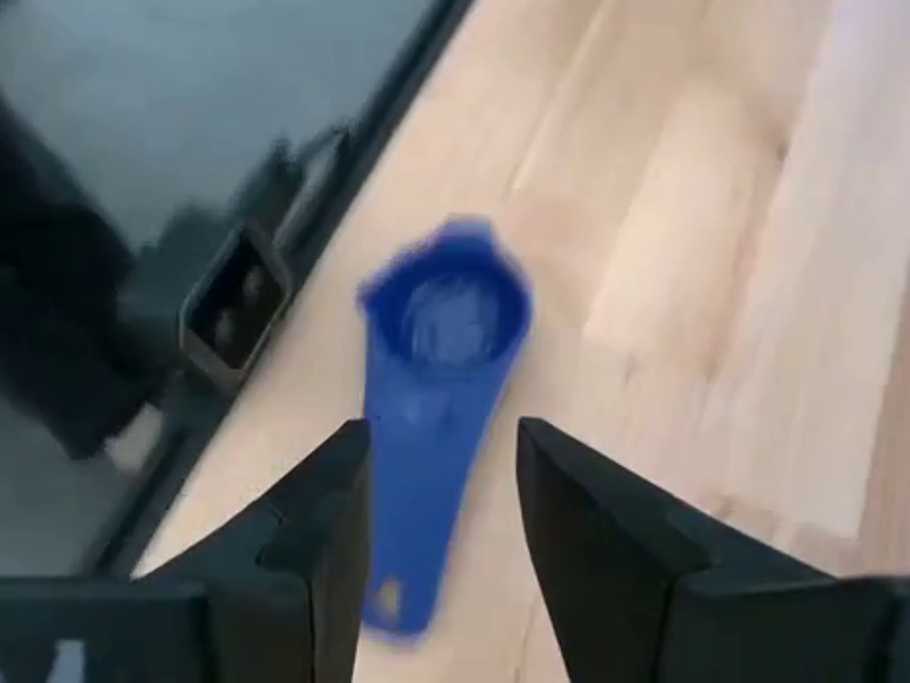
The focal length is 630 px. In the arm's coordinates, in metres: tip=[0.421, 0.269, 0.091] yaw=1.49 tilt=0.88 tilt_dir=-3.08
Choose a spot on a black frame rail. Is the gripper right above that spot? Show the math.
Black frame rail: at (459, 124)
Spot straight below the gripper: (474, 543)
Offset right in the image ~ 0.004 m
Offset up in the image ~ 0.168 m
Image right, in the arm's axes = (cos(yaw), sin(yaw)) = (cos(1.49), sin(1.49)) = (0.081, 0.997)
Image up, in the arm's axes = (-sin(yaw), cos(yaw)) = (-0.997, 0.081)
Move = offset right * image right + offset up * image up = 0.004 * (0.081, 0.997) + 0.168 * (-0.997, 0.081) = (-0.167, 0.018) m
Target = tip + move = (0.421, 0.269) + (-0.167, 0.018) = (0.254, 0.287) m
Length of the move = sqrt((-0.167)**2 + 0.018**2) = 0.168 m
Lined up (within 0.02 m)? 0.168 >= 0.02, so no
